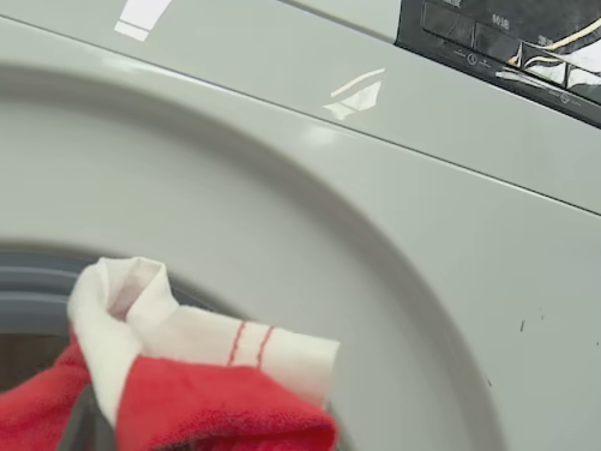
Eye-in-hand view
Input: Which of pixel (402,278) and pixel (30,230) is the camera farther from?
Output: Pixel (402,278), I'd say.
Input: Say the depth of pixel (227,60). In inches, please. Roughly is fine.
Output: Close to 8 inches.
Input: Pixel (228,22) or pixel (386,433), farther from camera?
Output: Pixel (386,433), it's more distant.
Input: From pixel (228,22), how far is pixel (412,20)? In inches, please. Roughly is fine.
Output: They're about 3 inches apart.
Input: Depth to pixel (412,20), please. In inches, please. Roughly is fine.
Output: 10 inches.
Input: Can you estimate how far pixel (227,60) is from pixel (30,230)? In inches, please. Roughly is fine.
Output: Around 3 inches.
